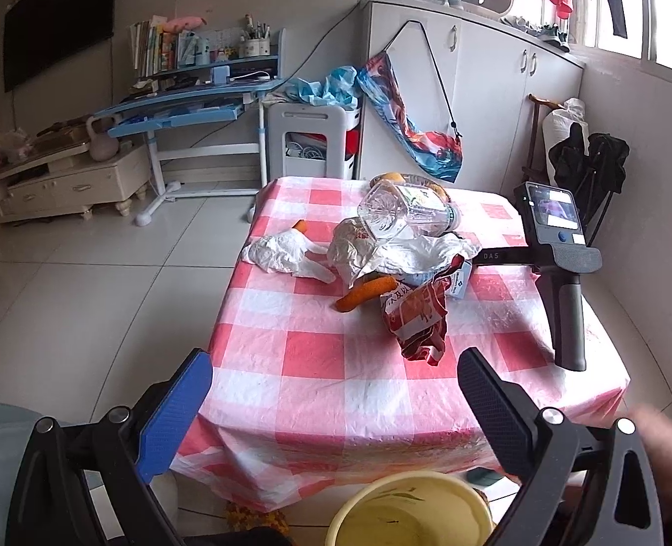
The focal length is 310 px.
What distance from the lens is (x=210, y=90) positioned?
2.823 feet

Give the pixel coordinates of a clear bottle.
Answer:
(399,213)

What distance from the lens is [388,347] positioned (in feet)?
0.968

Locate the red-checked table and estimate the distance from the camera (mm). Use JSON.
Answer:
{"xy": [315, 349], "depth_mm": 287}

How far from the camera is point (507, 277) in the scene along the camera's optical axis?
391 mm

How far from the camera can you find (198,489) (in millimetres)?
481

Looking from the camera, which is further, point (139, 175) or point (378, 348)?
point (139, 175)

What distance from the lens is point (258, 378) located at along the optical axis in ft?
0.839

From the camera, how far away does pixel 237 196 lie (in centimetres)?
146.8

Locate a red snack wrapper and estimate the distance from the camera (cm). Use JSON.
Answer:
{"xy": [417, 315], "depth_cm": 24.6}

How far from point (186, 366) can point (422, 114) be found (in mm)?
1406

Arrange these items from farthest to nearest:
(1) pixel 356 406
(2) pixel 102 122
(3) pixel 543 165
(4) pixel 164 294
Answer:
(3) pixel 543 165 > (2) pixel 102 122 > (4) pixel 164 294 > (1) pixel 356 406

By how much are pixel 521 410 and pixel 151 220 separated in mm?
1568

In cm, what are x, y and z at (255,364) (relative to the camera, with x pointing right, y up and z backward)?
(-7.4, -8.5, -26.7)

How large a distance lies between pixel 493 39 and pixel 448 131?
21.12 inches

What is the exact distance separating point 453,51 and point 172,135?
146.2cm

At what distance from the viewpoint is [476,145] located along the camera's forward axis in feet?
4.268

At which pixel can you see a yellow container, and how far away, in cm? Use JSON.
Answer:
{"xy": [414, 481], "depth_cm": 34.4}

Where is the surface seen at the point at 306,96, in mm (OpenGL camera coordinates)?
(-121, 725, -1105)

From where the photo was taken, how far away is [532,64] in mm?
998

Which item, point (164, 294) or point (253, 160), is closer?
point (164, 294)
